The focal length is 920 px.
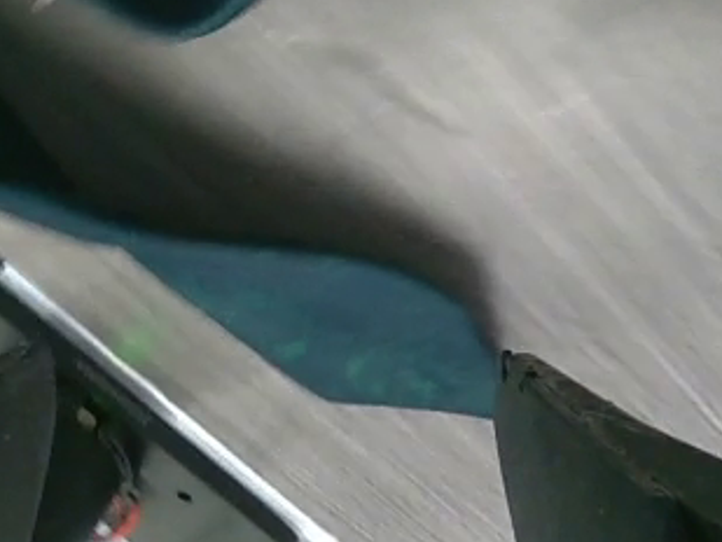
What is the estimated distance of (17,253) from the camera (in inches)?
11.30

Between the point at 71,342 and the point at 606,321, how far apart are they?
6.99 inches

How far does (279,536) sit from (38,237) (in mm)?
150

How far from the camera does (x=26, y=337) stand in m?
0.301

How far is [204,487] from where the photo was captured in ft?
1.106

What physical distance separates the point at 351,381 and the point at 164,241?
0.243ft

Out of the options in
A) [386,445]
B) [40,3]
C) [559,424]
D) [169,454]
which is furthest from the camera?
[169,454]

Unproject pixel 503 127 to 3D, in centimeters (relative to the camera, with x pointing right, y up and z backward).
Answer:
(3.2, 3.3, -21.2)

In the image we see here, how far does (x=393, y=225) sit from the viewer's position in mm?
240

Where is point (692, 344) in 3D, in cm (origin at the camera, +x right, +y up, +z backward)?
(8.4, -1.9, -24.1)

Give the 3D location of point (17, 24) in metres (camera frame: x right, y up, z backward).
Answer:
(-0.088, 0.063, -0.227)

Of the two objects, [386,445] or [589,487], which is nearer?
[589,487]

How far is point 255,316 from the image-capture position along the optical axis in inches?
10.25

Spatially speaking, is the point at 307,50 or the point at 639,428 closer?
the point at 639,428

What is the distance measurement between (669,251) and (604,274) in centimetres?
1.7

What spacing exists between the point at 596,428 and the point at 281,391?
0.650ft

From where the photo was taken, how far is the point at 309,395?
295 mm

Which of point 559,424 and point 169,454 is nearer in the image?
point 559,424

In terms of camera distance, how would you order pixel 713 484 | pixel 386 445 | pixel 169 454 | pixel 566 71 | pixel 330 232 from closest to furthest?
1. pixel 713 484
2. pixel 566 71
3. pixel 330 232
4. pixel 386 445
5. pixel 169 454

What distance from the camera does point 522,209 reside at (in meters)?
0.227

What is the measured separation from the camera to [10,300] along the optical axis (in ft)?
0.987

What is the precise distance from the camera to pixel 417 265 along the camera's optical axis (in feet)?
0.809

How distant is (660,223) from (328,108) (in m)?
0.082
